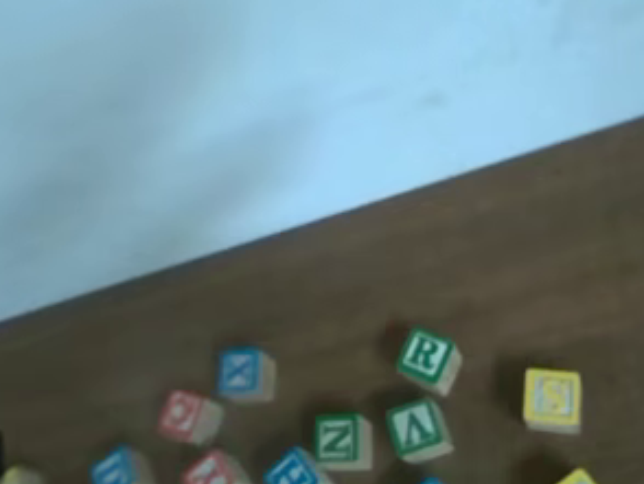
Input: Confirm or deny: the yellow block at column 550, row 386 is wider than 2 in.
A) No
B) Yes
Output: A
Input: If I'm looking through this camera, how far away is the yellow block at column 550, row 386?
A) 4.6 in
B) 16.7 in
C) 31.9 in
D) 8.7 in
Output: B
